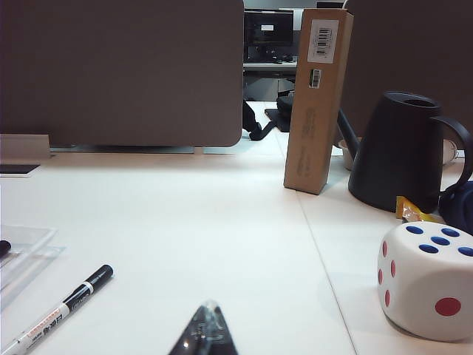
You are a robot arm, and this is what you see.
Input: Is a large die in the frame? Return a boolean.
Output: true
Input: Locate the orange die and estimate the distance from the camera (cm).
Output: I can't tell, because I don't see any orange die.
